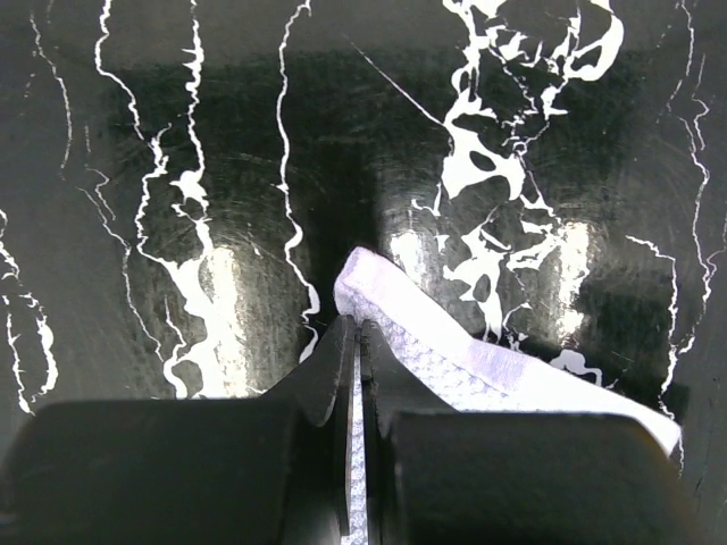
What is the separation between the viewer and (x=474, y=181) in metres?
0.145

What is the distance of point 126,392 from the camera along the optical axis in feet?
0.503

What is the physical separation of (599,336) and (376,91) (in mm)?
117

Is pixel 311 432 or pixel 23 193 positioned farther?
pixel 23 193

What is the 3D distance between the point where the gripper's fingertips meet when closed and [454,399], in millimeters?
40

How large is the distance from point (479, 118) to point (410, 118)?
0.022m

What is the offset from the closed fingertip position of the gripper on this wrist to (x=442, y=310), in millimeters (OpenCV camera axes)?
(29, -8, 5)

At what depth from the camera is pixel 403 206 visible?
14.6 cm

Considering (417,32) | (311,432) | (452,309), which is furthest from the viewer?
(452,309)

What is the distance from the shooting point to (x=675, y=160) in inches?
5.85

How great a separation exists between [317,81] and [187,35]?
40 millimetres

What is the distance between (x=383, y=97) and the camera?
0.452 ft

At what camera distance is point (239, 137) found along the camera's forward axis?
0.451ft

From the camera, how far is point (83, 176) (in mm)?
137

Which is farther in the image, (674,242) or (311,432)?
(674,242)

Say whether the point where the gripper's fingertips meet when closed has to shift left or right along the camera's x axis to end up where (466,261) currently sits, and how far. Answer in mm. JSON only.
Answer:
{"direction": "right", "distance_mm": 36}

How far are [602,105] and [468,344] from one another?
0.296ft

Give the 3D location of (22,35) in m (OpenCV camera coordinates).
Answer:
(-0.099, -0.070, 0.127)

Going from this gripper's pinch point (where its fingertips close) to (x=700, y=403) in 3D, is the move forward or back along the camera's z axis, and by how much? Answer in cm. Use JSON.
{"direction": "forward", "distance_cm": 2.2}

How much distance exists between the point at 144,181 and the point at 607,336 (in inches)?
6.62

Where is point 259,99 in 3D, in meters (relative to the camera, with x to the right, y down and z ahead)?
(-0.032, -0.054, 0.135)

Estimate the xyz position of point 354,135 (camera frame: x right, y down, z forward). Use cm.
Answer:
(-0.3, -4.5, 14.0)

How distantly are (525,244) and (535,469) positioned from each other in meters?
0.130

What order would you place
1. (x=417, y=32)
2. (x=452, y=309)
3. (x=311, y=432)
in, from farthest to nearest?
(x=452, y=309), (x=417, y=32), (x=311, y=432)

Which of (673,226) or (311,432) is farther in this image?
(673,226)

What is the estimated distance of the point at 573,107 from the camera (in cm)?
14.2

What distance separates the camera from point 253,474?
3.1cm
